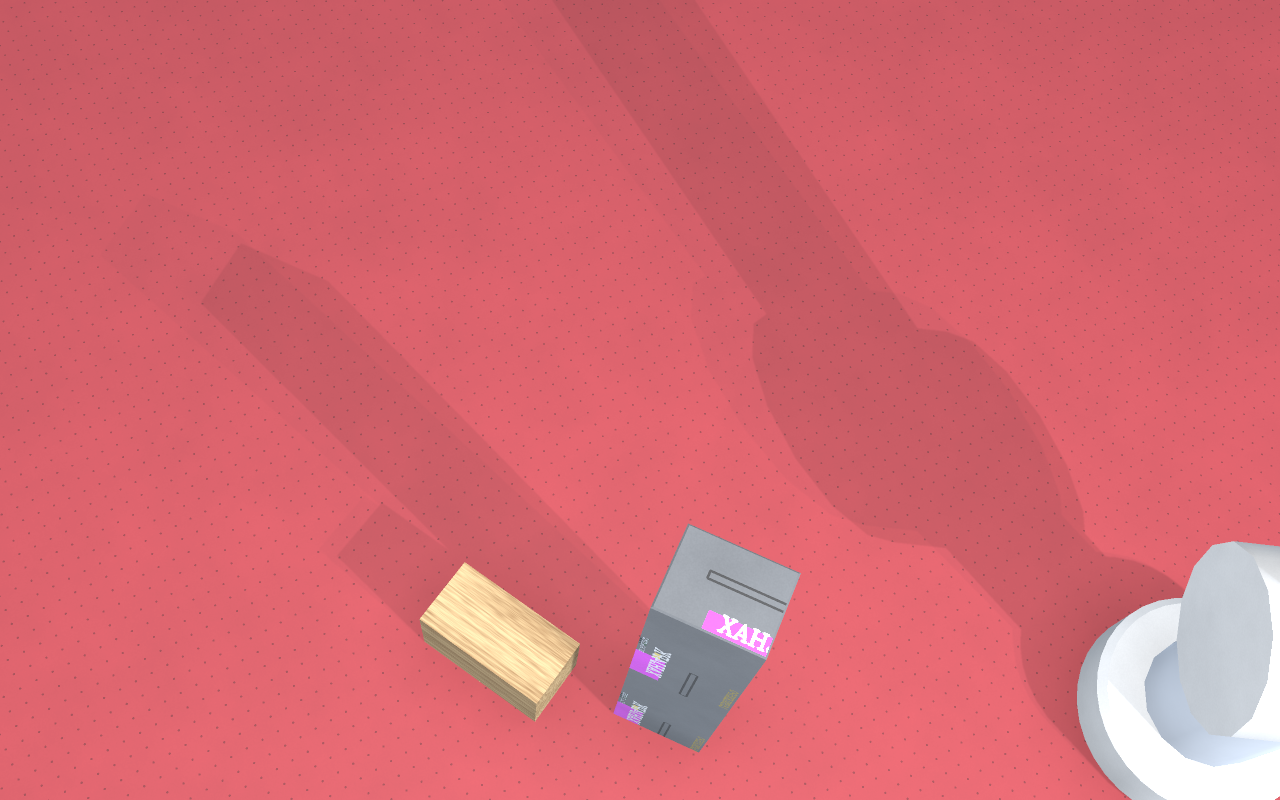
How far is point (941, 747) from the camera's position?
705 millimetres

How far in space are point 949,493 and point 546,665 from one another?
0.851 ft

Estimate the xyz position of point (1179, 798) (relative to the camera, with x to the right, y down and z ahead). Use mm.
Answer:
(271, 200, 671)

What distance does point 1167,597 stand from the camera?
2.467 feet

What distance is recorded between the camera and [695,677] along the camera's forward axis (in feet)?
1.88

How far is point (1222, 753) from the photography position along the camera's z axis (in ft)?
2.15

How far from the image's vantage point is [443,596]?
0.67m

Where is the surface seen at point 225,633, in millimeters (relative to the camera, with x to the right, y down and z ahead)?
(-216, 122, 696)

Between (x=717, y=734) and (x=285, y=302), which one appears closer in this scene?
(x=717, y=734)

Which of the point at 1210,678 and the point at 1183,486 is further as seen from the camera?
the point at 1183,486

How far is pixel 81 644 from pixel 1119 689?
1.755 ft

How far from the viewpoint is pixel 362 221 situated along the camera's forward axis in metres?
0.81

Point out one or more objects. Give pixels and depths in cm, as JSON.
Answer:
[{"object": "block", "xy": [499, 641], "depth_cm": 66.3}]

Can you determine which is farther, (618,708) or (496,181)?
(496,181)

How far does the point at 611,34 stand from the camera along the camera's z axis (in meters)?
0.88

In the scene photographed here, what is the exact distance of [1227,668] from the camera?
1.911 feet

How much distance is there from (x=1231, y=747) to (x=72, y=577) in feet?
1.94

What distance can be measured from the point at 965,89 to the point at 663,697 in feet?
1.58
